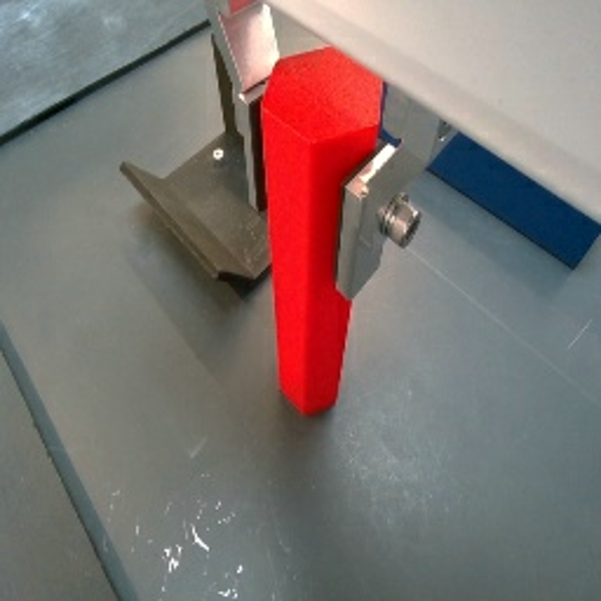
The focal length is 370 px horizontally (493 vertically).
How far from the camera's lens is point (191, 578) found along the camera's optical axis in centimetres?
18.7

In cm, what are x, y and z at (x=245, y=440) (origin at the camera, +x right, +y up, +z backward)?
(-2.9, -6.3, -21.8)

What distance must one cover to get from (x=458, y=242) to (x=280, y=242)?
188mm

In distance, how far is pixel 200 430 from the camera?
22.2 centimetres

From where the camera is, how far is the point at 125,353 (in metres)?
0.246

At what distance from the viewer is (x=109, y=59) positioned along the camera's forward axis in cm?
39.2

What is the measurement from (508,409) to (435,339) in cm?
5.3

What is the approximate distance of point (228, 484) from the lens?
208 mm

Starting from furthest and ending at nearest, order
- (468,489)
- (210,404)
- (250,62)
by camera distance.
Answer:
(210,404) → (468,489) → (250,62)

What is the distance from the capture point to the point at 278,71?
12.7cm

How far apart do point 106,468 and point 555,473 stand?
25.8 cm

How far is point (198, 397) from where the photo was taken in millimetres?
231

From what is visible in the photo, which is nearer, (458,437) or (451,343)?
(458,437)

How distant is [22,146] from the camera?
0.348 m

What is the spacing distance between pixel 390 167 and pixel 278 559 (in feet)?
0.519

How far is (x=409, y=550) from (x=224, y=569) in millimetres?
97

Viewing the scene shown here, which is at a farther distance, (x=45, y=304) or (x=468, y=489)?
(x=45, y=304)

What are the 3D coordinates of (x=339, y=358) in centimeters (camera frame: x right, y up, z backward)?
(2.5, -2.4, -20.2)

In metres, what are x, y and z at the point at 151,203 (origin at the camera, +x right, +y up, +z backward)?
(-0.101, 0.052, -0.259)

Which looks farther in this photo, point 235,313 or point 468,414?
point 235,313

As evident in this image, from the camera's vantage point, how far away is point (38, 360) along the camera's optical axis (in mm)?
245

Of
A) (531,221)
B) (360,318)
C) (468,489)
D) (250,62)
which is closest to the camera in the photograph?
(250,62)

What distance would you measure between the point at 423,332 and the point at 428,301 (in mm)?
20
